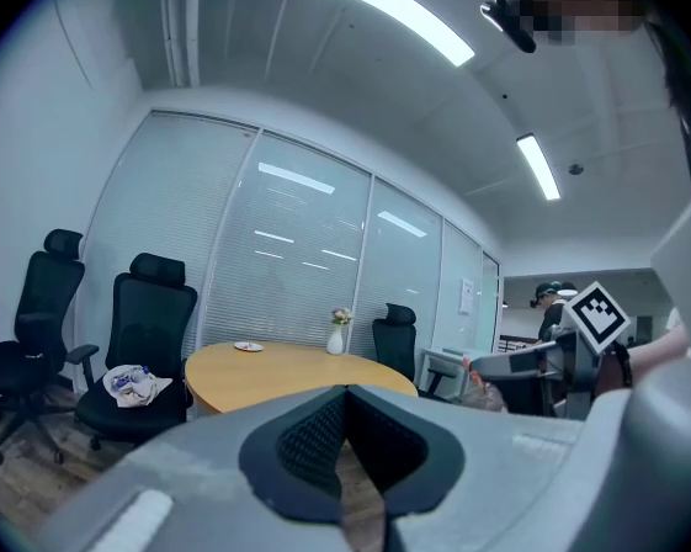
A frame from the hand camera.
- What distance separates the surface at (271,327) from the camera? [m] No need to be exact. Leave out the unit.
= 1.2
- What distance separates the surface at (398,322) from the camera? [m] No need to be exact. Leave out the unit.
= 1.4
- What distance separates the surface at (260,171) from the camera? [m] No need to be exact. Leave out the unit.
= 1.2
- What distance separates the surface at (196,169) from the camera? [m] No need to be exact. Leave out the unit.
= 1.0
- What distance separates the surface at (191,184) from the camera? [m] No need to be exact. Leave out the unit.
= 1.0
